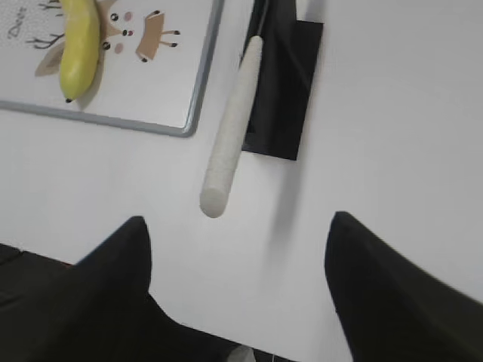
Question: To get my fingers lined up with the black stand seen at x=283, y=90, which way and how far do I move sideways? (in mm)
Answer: Right 51 millimetres

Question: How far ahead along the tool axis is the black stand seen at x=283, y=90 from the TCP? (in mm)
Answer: Roughly 282 millimetres

